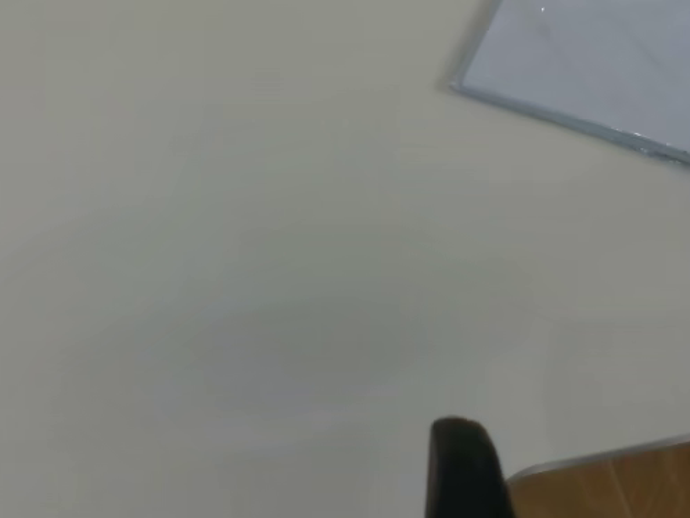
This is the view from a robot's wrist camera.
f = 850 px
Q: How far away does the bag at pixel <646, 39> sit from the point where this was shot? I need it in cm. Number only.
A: 55.8
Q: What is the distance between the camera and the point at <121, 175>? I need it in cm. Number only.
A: 51.7
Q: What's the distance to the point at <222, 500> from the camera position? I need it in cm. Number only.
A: 42.6
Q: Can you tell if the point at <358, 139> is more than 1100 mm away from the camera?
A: Nope.
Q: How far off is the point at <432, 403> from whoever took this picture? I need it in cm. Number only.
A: 44.9
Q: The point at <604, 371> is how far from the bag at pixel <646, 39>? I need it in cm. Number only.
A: 23.1
